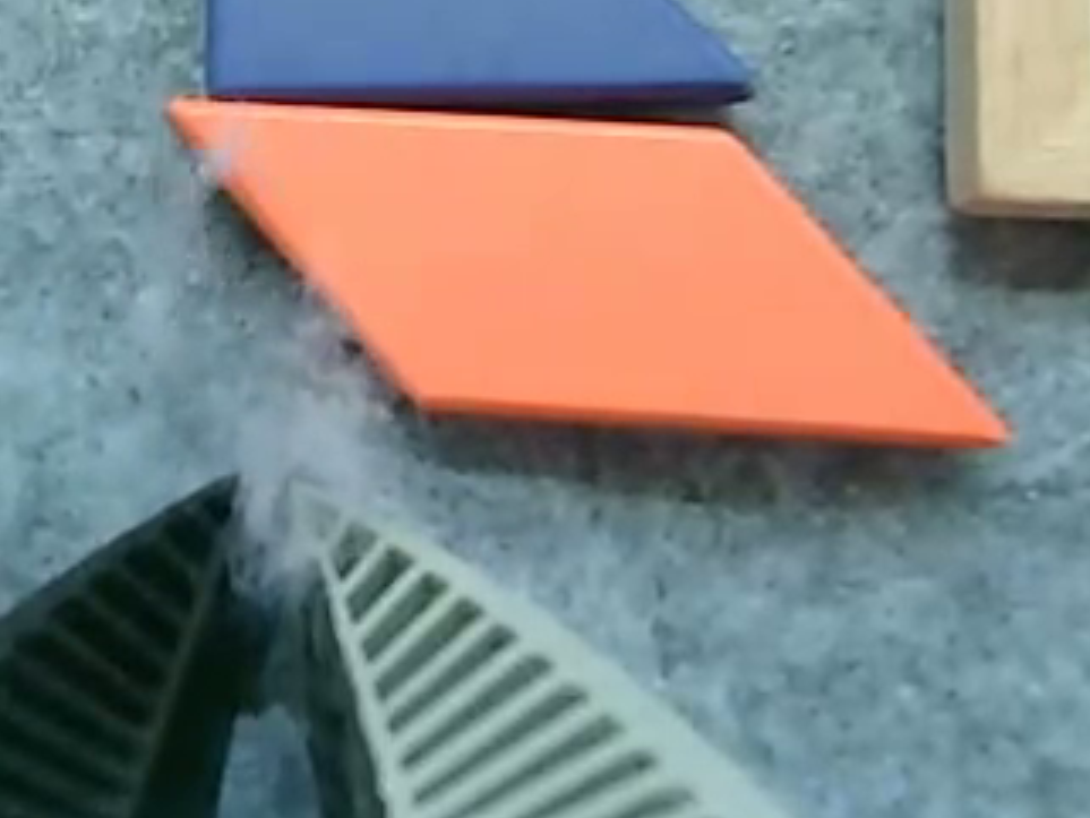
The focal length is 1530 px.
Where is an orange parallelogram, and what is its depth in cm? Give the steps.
Pixel: (592, 276)
Opposite edges: (578, 423), (599, 122)
Size in the image = √((599 − 578)² + (423 − 122)²) = 302 px
Physical size ≈ 2.5 cm
Distance from the camera = focal length × physical size ÷ size in the image = 1530 × 2.5 ÷ 302 = 12.7 cm
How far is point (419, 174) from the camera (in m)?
0.127
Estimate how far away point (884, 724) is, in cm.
12.9
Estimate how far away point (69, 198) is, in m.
0.138
